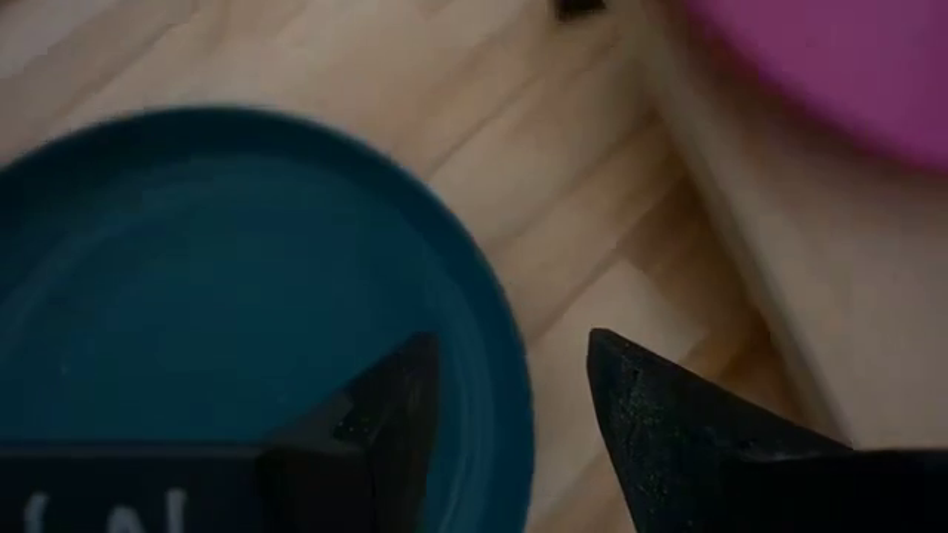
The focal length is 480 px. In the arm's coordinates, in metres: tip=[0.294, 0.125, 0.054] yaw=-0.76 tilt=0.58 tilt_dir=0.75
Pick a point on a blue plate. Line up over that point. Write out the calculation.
Blue plate: at (234, 256)
Going straight down, the gripper lands at: (503, 363)
Gap right in the image ≈ -0.089 m
Gap up in the image ≈ 0.034 m
Image right, in the arm's axes = (cos(yaw), sin(yaw)) = (cos(-0.76), sin(-0.76)) = (0.725, -0.689)
Image up, in the arm's axes = (-sin(yaw), cos(yaw)) = (0.689, 0.725)
Move = gap right · image right + gap up · image up = -0.089 · (0.725, -0.689) + 0.034 · (0.689, 0.725) = (-0.041, 0.086) m
Goal = tip + move = (0.294, 0.125) + (-0.041, 0.086) = (0.253, 0.211) m
Length of the move = √((-0.041)² + 0.086²) = 0.095 m
Lined up before the move (within 0.02 m)? 0.095 ≥ 0.02, so no
